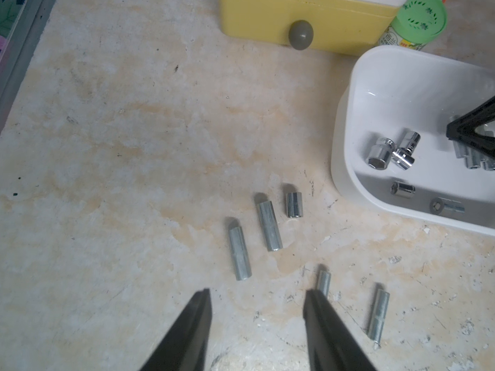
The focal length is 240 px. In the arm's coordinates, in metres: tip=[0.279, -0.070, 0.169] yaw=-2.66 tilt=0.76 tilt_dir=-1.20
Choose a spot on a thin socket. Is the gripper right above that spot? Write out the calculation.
Thin socket: pixel (266, 215)
Spot straight below the gripper: (247, 266)
Gap right in the picture ≈ 0.019 m
Gap up in the picture ≈ 0.048 m
Picture right, in the arm's axes = (cos(yaw), sin(yaw)) = (cos(-2.66), sin(-2.66)) = (-0.886, -0.463)
Picture up, in the arm's axes = (-sin(yaw), cos(yaw)) = (0.463, -0.886)
Move = gap right × picture right + gap up × picture up = 0.019 × (-0.886, -0.463) + 0.048 × (0.463, -0.886) = (0.005, -0.051) m
New position = tip + move = (0.279, -0.070) + (0.005, -0.051) = (0.284, -0.121) m
Length of the move = √(0.005² + (-0.051)²) = 0.051 m
Lined up (within 0.02 m)? 0.051 ≥ 0.02, so no
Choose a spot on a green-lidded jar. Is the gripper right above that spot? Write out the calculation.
Green-lidded jar: pixel (418, 23)
Spot straight below the gripper: (247, 266)
Gap right in the picture ≈ 0.195 m
Gap up in the picture ≈ 0.254 m
Picture right, in the arm's axes = (cos(yaw), sin(yaw)) = (cos(-2.66), sin(-2.66)) = (-0.886, -0.463)
Picture up, in the arm's axes = (-sin(yaw), cos(yaw)) = (0.463, -0.886)
Move = gap right × picture right + gap up × picture up = 0.195 × (-0.886, -0.463) + 0.254 × (0.463, -0.886) = (-0.055, -0.315) m
New position = tip + move = (0.279, -0.070) + (-0.055, -0.315) = (0.224, -0.385) m
Length of the move = √((-0.055)² + (-0.315)²) = 0.320 m
Lined up (within 0.02 m)? 0.320 ≥ 0.02, so no
